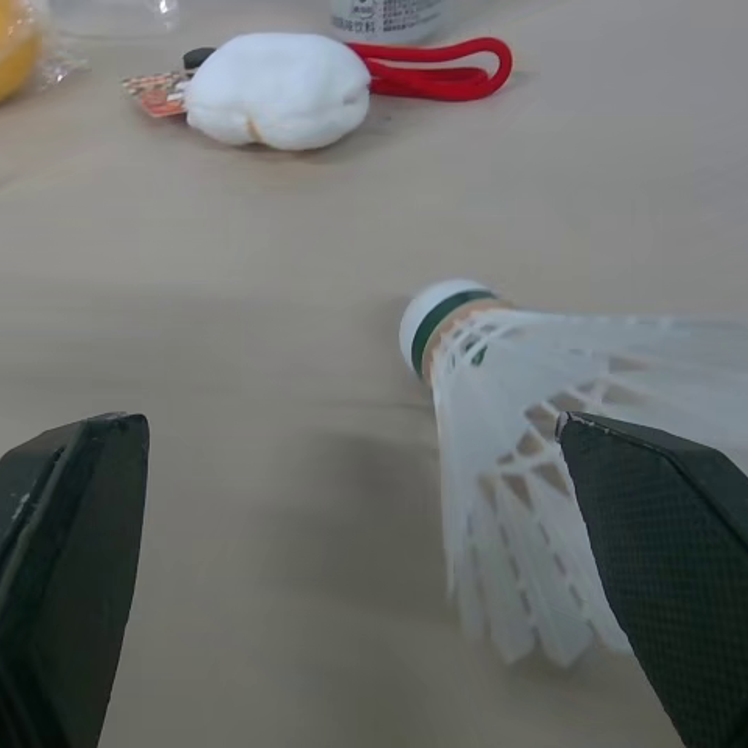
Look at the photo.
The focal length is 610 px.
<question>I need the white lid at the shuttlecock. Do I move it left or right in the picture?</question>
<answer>left</answer>
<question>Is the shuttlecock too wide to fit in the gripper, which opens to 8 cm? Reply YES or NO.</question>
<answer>NO</answer>
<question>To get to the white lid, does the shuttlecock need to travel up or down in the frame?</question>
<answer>down</answer>
